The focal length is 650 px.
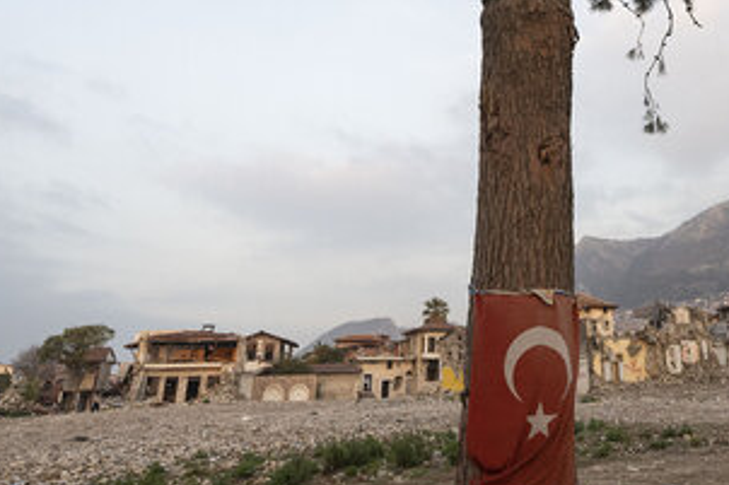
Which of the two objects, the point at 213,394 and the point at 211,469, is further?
the point at 213,394

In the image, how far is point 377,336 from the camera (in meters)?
58.0

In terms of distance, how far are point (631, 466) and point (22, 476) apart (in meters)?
8.30

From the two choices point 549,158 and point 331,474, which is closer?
point 549,158

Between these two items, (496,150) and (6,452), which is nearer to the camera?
(496,150)

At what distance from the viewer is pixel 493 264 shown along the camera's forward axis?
3088mm

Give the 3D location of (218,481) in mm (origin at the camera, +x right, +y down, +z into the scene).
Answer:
(-1441, 2625, 8505)

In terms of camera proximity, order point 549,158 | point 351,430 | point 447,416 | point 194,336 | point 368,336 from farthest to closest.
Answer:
point 368,336, point 194,336, point 447,416, point 351,430, point 549,158

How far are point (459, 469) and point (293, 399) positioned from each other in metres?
33.9

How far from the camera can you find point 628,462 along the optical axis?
7327 millimetres

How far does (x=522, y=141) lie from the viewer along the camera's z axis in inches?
121

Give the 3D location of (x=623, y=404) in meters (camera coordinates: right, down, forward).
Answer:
(6.70, 4.16, 16.08)

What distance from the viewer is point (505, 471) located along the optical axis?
2920 mm

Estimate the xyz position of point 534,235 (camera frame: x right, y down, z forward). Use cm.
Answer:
(83, -3, 303)

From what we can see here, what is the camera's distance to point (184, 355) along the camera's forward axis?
4965 centimetres

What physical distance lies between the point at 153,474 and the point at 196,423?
9463 millimetres

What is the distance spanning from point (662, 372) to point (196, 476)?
74.3ft

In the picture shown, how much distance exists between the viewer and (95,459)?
38.8 feet

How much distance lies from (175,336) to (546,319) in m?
49.2

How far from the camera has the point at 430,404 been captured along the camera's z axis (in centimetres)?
2227

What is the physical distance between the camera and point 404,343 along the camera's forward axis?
5060 cm

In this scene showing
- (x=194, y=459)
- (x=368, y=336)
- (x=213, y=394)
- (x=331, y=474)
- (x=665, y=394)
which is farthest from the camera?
(x=368, y=336)

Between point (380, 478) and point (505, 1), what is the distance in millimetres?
5835
